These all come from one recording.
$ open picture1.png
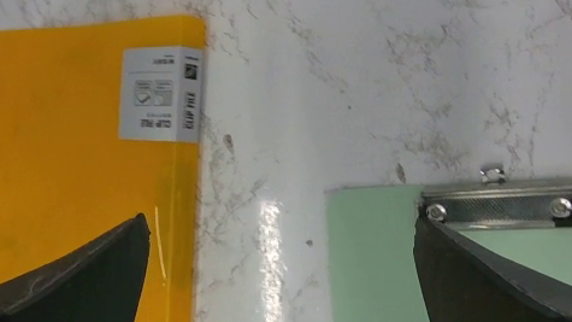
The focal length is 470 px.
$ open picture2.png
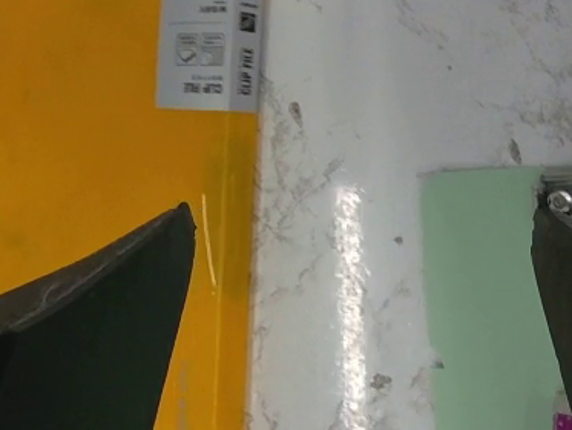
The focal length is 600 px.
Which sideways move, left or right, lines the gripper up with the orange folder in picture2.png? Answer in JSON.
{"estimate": "left"}
